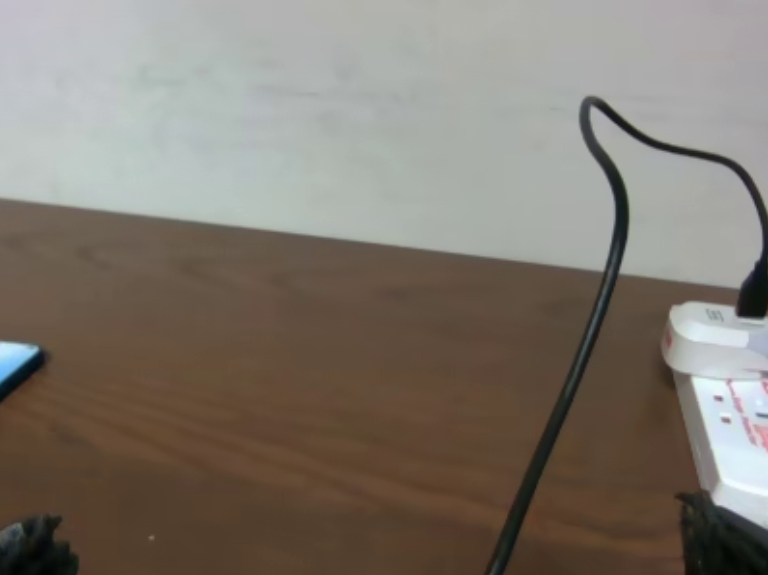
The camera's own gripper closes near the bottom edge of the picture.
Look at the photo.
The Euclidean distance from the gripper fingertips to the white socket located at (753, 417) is 13.6 in.
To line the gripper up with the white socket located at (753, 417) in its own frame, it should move 8.8 in to the right and 4.5 in down.
